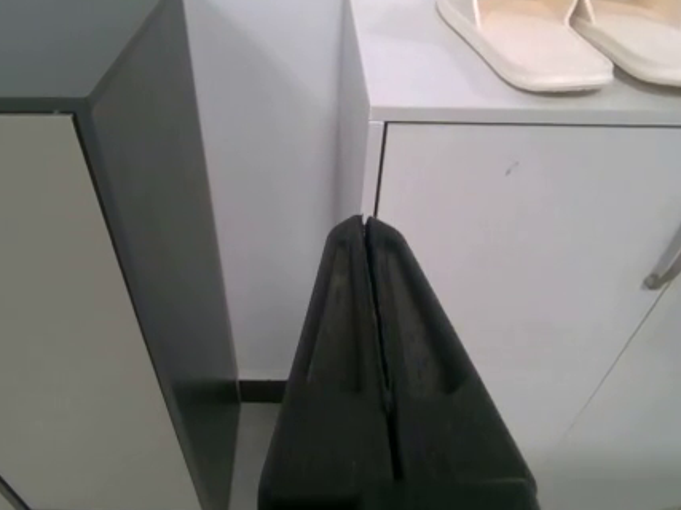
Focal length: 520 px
How far from the camera would you say point 533,451 is?
1) 554 millimeters
2) 5822 millimeters
3) 1214 millimeters
4) 2659 millimeters
1
Tell me the distance between the camera and point 142,141.
1) 706 millimeters
2) 357 millimeters
2
Compare point 104,373 with point 271,160: which one is closer to the camera?
1) point 104,373
2) point 271,160
1
What is the Euclidean distance between point 18,354 and point 74,456?
1) 288 millimeters
2) 176 millimeters
2
